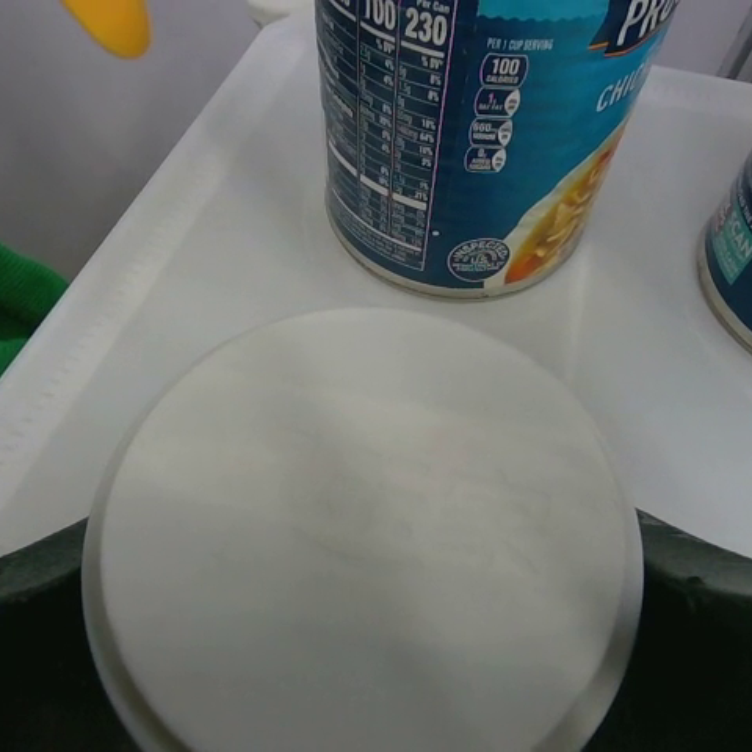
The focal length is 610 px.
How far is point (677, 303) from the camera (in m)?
0.185
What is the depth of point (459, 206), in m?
0.149
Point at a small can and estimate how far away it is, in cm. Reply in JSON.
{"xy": [477, 113], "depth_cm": 12.7}
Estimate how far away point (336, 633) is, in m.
0.064
